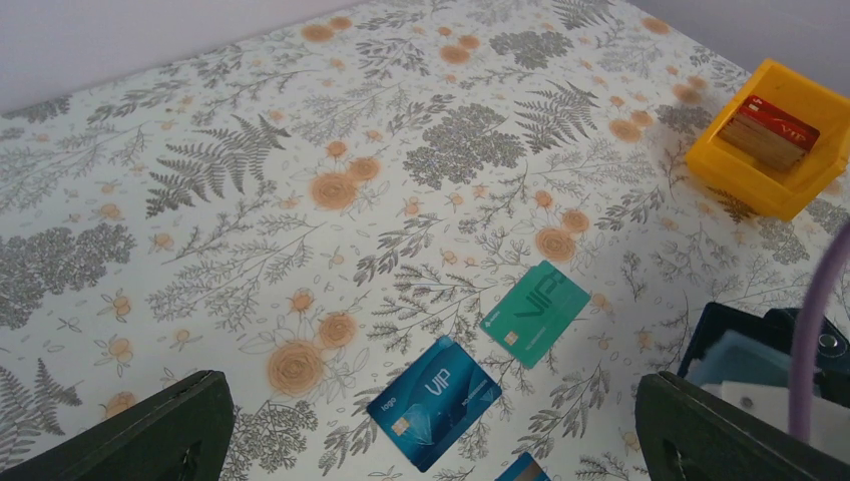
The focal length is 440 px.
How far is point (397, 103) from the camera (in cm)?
50.3
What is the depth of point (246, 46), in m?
0.525
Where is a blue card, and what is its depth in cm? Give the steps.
Pixel: (434, 402)
Edges: (393, 441), (475, 362)
Size in pixels = sqrt((475 - 393)^2 + (441 - 362)^2) = 114 px
Real size ≈ 8.5 cm
Depth = focal length * real size / size in pixels = 440 * 8.5 / 114 = 32.8 cm
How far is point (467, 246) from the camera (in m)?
0.404
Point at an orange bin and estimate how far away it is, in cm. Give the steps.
Pixel: (732, 165)
Edges: (730, 102), (828, 185)
Size in pixels = sqrt((828 - 730)^2 + (185 - 102)^2) = 128 px
Real size ≈ 12.9 cm
Depth = focal length * real size / size in pixels = 440 * 12.9 / 128 = 44.3 cm
